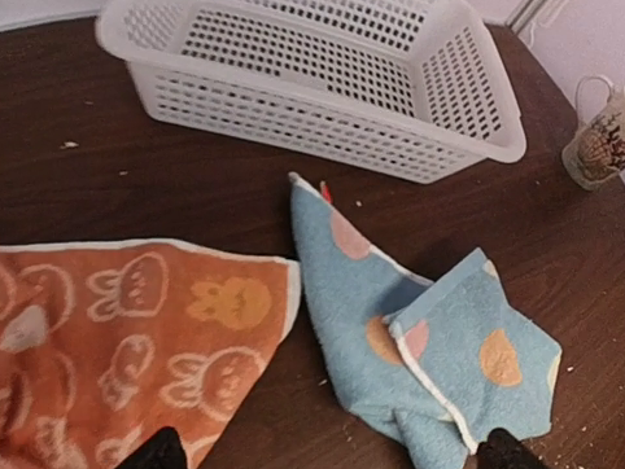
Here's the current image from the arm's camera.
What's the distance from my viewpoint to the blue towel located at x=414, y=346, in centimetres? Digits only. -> 30.1
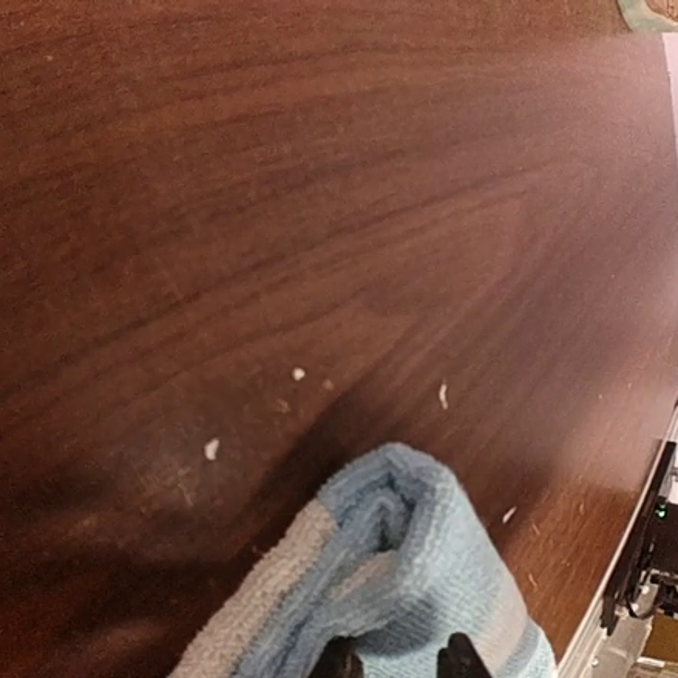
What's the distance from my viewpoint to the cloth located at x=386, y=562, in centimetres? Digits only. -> 9.2
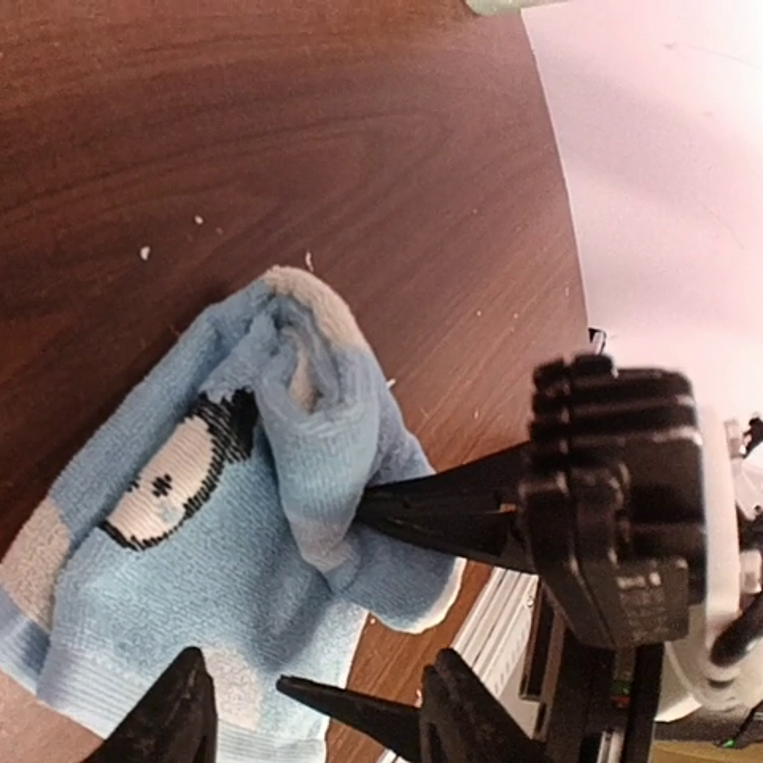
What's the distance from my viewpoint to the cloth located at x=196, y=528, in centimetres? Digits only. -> 13.6
